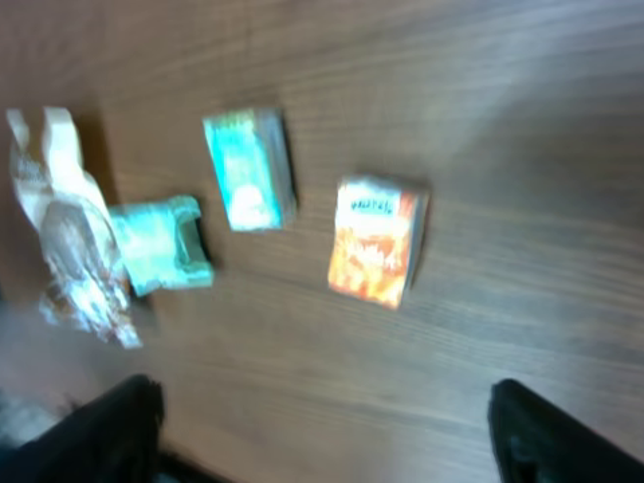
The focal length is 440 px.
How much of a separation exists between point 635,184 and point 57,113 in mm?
463

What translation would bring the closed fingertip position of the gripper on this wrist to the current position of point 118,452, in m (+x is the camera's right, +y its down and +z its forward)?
(-0.039, 0.004, -0.016)

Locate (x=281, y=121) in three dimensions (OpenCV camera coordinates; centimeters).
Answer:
(-2.7, -8.1, 29.5)

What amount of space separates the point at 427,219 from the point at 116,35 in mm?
281

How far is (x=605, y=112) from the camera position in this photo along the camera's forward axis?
0.205 meters

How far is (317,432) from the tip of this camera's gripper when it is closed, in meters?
0.336

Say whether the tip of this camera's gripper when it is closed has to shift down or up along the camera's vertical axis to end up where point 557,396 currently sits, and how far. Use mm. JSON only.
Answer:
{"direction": "down", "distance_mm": 64}

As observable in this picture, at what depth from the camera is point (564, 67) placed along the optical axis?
0.207 m

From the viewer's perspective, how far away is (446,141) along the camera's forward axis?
0.248 metres

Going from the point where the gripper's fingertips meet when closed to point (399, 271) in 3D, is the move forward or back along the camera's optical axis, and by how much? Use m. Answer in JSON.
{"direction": "forward", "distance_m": 0.170}

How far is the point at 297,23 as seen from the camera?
0.266 meters

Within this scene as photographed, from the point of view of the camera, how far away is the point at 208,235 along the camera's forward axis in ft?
1.227

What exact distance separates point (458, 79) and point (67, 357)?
0.610 meters

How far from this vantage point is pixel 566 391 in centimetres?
26.6

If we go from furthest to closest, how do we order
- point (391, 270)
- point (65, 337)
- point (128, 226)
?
point (65, 337) → point (128, 226) → point (391, 270)

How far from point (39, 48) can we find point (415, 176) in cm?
36.2

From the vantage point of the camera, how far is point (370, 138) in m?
0.270

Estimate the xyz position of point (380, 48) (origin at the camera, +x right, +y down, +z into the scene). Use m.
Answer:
(0.034, -0.111, 0.247)

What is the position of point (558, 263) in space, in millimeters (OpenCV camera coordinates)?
(134, 13, 241)

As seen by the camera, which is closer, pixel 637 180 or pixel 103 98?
pixel 637 180

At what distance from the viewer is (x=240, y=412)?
448mm

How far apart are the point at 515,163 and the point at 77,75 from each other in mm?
366

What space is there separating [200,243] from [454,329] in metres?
0.223

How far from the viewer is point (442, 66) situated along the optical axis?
0.770 ft

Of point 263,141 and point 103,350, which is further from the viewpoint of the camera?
point 103,350

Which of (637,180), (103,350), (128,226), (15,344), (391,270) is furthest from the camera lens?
(15,344)

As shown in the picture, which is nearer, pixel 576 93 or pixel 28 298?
pixel 576 93
